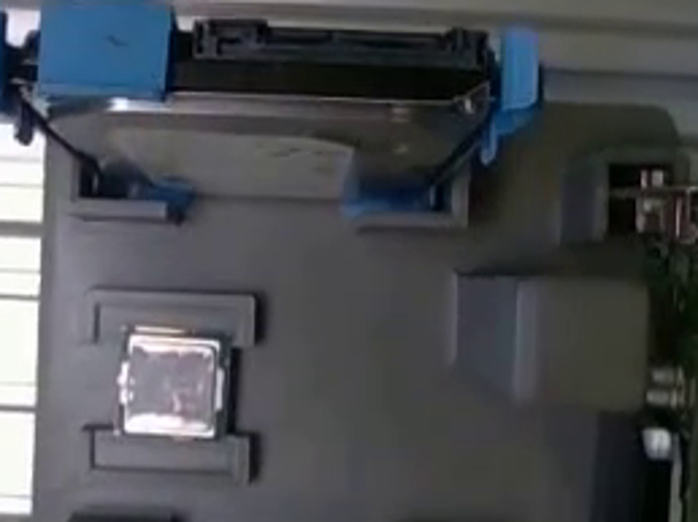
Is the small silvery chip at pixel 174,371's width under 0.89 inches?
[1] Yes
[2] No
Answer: 2
